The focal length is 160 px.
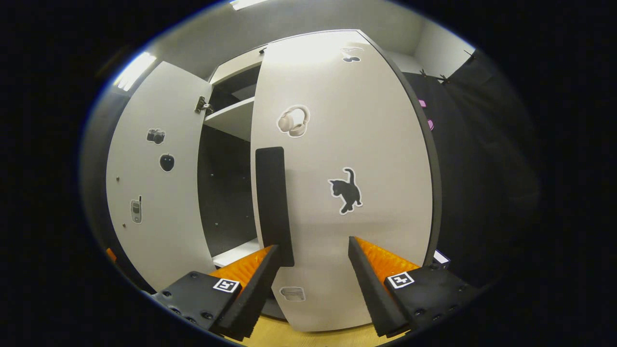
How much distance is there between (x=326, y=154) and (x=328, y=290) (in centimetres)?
23.1

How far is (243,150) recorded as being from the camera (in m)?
0.54

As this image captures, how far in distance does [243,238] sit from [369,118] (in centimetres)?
55.7

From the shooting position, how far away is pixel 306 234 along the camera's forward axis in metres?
0.19

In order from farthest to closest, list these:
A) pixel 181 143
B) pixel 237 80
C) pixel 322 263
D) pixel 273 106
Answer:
1. pixel 237 80
2. pixel 181 143
3. pixel 273 106
4. pixel 322 263

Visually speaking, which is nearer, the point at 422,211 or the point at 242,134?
the point at 422,211

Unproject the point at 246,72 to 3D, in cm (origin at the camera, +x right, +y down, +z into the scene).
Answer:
(-18.6, -35.1, 32.1)

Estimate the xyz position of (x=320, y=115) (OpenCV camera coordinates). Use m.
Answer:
(0.016, -0.098, 0.197)

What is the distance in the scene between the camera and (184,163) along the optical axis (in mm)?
280

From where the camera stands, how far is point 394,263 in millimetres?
85

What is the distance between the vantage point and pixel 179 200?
0.26 m

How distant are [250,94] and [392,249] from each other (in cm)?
64.0

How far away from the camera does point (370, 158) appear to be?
0.18m

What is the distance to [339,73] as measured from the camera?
0.651 feet

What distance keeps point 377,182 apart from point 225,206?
0.44 meters

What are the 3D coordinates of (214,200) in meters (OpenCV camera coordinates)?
(-0.277, 0.078, 0.378)

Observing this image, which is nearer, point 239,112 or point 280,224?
point 280,224

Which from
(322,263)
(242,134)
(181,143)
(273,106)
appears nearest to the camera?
(322,263)

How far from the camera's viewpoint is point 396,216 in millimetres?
169

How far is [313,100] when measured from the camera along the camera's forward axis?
202 millimetres

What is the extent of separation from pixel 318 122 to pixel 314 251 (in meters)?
0.20

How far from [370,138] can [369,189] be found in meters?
0.07

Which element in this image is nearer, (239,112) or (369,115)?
(369,115)
